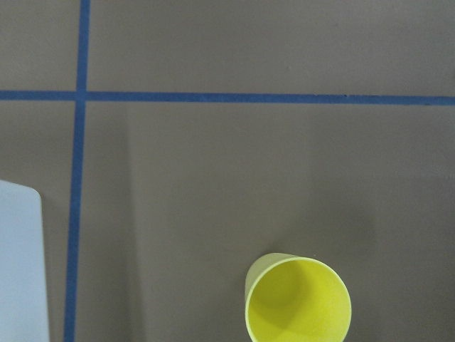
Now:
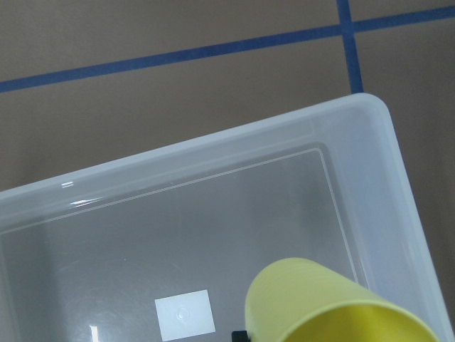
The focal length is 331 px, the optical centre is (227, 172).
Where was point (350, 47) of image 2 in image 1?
[79, 112]
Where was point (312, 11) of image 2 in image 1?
[54, 76]
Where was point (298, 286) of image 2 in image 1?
out of view
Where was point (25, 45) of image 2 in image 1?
out of view
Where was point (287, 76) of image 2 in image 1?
[20, 127]
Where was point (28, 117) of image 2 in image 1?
out of view
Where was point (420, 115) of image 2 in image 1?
[126, 179]
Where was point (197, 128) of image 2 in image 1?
out of view
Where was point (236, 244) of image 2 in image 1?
out of view
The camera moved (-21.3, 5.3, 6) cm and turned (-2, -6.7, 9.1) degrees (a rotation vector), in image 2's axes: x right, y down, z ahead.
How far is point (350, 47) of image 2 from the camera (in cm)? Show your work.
In image 1: (79, 112)
Lens distortion: small
Corrected for the turn = (79, 112) rotated by (2, 6.7, -9.1) degrees = (114, 123)
Shift in x = 114 - 350 = -236 px
Pixels from centre = 114 - 227 = -113 px
Depth = (focal length * move right - pixels from centre * move ahead) / shift = (331 * (-21.3) - (-113) * 6) / (-236) = (-7050.3 - (-678)) / (-236) = -6372.3 / (-236) = 27.0 cm
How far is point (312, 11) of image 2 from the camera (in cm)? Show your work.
In image 1: (54, 76)
Lens distortion: small
Corrected for the turn = (54, 76) rotated by (2, 6.7, -9.1) degrees = (86, 93)
Shift in x = 86 - 312 = -226 px
Pixels from centre = 86 - 227 = -141 px
Depth = (focal length * move right - pixels from centre * move ahead) / shift = (331 * (-21.3) - (-141) * 6) / (-226) = (-7050.3 - (-846)) / (-226) = -6204.3 / (-226) = 27.5 cm
